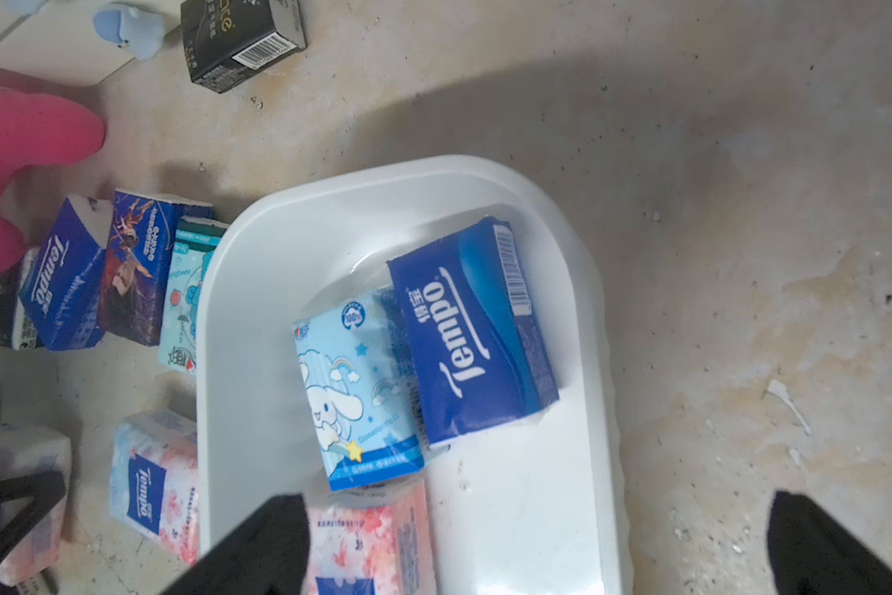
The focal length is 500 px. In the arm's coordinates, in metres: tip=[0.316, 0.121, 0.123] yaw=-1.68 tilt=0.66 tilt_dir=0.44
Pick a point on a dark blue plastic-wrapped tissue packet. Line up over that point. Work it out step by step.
Dark blue plastic-wrapped tissue packet: at (458, 282)
Spot straight below the gripper: (589, 446)
Error right in the picture ≈ -0.055 m
Error up in the picture ≈ 0.044 m
Picture right, in the arm's axes = (cos(yaw), sin(yaw)) = (cos(-1.68), sin(-1.68)) = (-0.109, -0.994)
Picture up, in the arm's axes = (-sin(yaw), cos(yaw)) = (0.994, -0.109)
Move = error right × picture right + error up × picture up = -0.055 × (-0.109, -0.994) + 0.044 × (0.994, -0.109) = (0.050, 0.050) m
New position = tip + move = (0.316, 0.121) + (0.050, 0.050) = (0.366, 0.171) m
Length of the move = √(0.050² + 0.050²) = 0.071 m
Lined up to begin with (within 0.02 m)? 0.071 ≥ 0.02, so no
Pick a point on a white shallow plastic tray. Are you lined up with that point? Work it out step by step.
White shallow plastic tray: at (523, 486)
Spot straight below the gripper: (589, 446)
Error right in the picture ≈ -0.044 m
Error up in the picture ≈ -0.036 m
Picture right, in the arm's axes = (cos(yaw), sin(yaw)) = (cos(-1.68), sin(-1.68)) = (-0.109, -0.994)
Picture up, in the arm's axes = (-sin(yaw), cos(yaw)) = (0.994, -0.109)
Move = error right × picture right + error up × picture up = -0.044 × (-0.109, -0.994) + (-0.036) × (0.994, -0.109) = (-0.031, 0.048) m
New position = tip + move = (0.316, 0.121) + (-0.031, 0.048) = (0.285, 0.169) m
Length of the move = √((-0.031)² + 0.048²) = 0.057 m
Lined up (within 0.02 m)? 0.057 ≥ 0.02, so no
